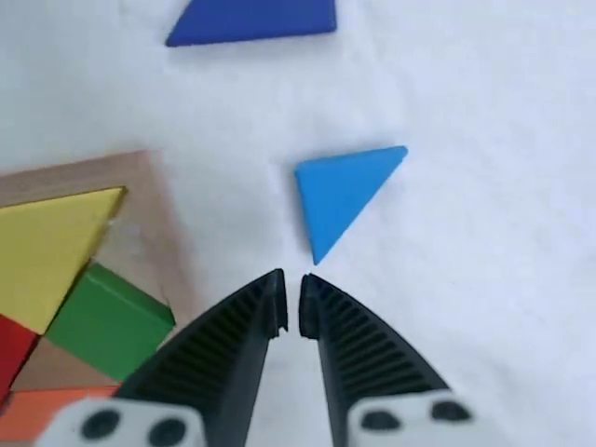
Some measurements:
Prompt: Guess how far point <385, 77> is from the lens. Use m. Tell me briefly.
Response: Looks like 0.125 m.

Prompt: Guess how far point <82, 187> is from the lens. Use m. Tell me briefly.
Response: Looks like 0.138 m.

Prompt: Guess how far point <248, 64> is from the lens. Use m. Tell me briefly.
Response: Looks like 0.127 m.

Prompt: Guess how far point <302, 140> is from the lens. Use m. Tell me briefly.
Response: Looks like 0.134 m.

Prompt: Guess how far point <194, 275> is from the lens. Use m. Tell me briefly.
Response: Looks like 0.156 m.

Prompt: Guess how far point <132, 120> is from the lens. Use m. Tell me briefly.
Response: Looks like 0.136 m.

